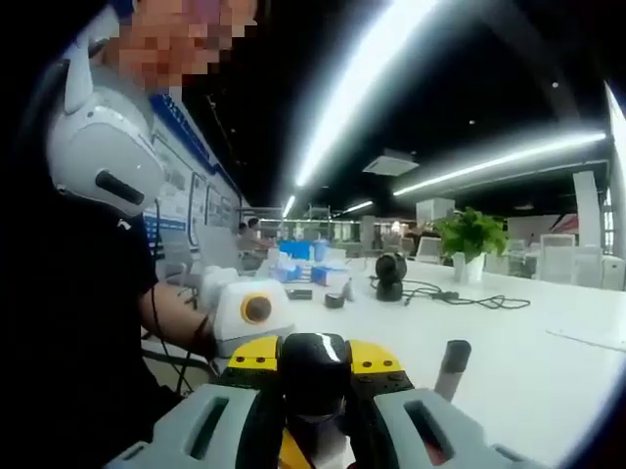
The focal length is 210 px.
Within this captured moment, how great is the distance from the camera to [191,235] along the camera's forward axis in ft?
7.853

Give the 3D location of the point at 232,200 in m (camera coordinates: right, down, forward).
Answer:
(-2.181, -0.964, 4.573)

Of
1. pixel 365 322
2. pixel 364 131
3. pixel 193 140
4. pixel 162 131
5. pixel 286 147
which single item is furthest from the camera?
pixel 286 147

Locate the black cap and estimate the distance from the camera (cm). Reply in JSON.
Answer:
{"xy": [313, 360], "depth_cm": 7.9}

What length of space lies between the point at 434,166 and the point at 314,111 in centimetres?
275.6

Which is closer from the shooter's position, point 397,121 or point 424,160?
point 397,121

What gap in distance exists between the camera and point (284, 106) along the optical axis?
7.479 feet

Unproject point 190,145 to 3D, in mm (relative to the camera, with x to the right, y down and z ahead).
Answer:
(-1699, -1227, 2035)

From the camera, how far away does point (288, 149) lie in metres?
3.579

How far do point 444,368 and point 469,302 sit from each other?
434mm

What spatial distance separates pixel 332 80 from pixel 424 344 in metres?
2.438

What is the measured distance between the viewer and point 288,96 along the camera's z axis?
206.3cm

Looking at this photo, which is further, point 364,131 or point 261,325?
point 364,131

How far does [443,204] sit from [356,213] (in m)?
2.339

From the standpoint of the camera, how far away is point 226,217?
4177 millimetres

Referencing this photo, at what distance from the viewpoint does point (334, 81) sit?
70.40 inches

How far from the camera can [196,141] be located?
219.3 centimetres

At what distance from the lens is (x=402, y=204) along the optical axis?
17.091ft
